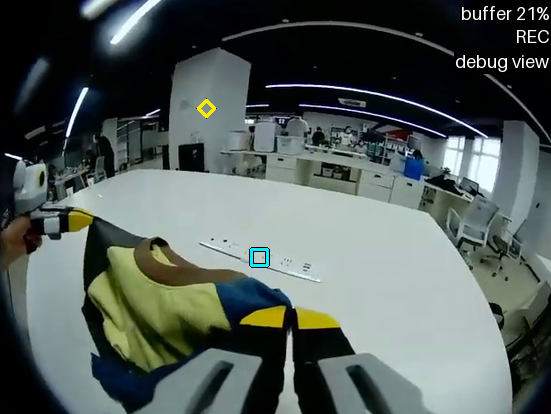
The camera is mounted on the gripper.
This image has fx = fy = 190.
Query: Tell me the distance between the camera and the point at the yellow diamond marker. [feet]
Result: 7.6 feet
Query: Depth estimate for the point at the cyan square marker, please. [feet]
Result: 1.2 feet
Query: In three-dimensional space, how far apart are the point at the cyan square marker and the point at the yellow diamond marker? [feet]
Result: 8.8 feet
